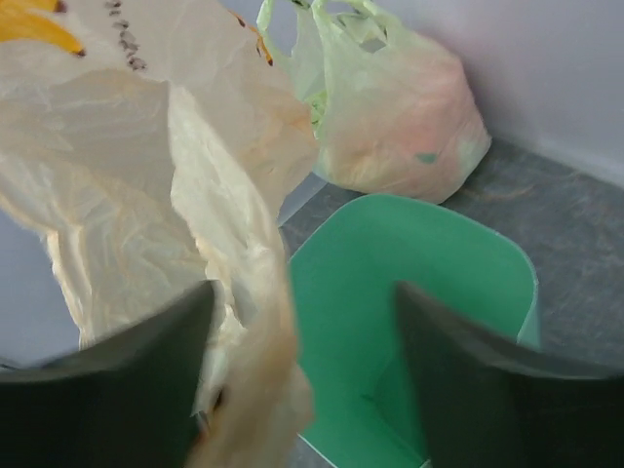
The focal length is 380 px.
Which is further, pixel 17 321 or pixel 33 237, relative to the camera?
pixel 17 321

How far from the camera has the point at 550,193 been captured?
1.849 feet

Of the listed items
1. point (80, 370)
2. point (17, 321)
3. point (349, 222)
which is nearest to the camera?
point (80, 370)

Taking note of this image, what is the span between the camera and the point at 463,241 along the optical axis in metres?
0.373

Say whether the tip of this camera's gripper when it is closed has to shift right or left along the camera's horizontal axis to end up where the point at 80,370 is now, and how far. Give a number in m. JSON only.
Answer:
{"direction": "left", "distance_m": 0.040}

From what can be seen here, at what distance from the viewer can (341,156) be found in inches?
23.46

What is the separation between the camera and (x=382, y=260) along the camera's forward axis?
0.446 meters

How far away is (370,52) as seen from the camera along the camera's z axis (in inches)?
19.90

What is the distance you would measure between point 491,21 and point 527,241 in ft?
1.032

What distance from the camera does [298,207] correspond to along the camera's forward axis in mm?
842

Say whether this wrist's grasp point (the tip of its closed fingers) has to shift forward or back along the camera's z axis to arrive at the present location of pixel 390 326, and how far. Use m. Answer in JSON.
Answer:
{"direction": "forward", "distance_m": 0.364}

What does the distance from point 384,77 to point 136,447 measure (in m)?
0.518

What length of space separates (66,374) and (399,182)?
1.893 ft

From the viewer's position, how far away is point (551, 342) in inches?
17.99

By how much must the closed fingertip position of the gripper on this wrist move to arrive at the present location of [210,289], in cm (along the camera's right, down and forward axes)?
(-3.6, 0.0, -0.3)

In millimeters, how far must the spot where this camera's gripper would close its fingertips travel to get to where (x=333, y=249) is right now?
262

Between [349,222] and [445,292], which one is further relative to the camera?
[445,292]

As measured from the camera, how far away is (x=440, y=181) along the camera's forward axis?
0.590 m

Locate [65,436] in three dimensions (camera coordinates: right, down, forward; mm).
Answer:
(-40, 33, 62)

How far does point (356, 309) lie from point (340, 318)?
23 mm

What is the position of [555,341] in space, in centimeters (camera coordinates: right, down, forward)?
(29.6, 12.9, 45.6)

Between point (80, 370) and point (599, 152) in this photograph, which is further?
point (599, 152)

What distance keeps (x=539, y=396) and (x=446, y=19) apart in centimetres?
68.0

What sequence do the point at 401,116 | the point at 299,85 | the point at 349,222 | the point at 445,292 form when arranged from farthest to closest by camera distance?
the point at 299,85 → the point at 401,116 → the point at 445,292 → the point at 349,222

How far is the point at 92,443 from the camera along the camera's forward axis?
0.069 meters

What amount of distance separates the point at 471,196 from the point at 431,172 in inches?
4.17

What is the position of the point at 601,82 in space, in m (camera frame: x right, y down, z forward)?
(0.360, -0.189, 0.467)
